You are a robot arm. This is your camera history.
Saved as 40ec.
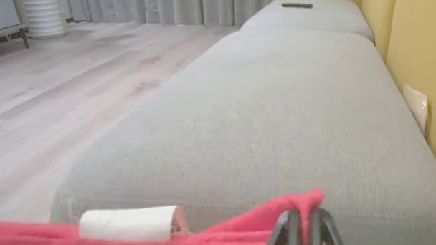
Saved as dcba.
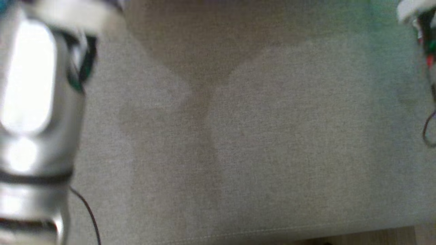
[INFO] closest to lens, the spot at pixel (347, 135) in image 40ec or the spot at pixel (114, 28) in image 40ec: spot at pixel (347, 135) in image 40ec
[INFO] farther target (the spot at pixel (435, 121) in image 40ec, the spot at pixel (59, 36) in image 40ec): spot at pixel (59, 36) in image 40ec
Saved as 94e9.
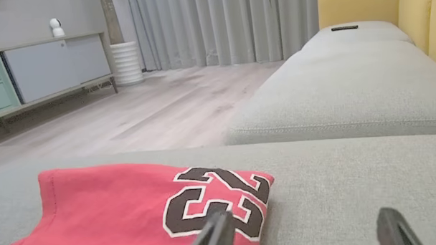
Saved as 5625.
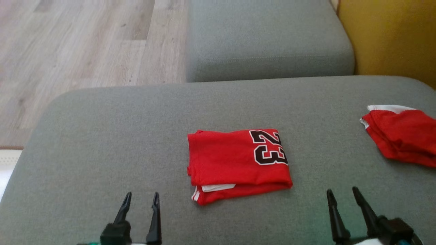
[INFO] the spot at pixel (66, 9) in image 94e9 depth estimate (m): 3.52
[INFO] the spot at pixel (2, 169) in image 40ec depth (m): 1.30
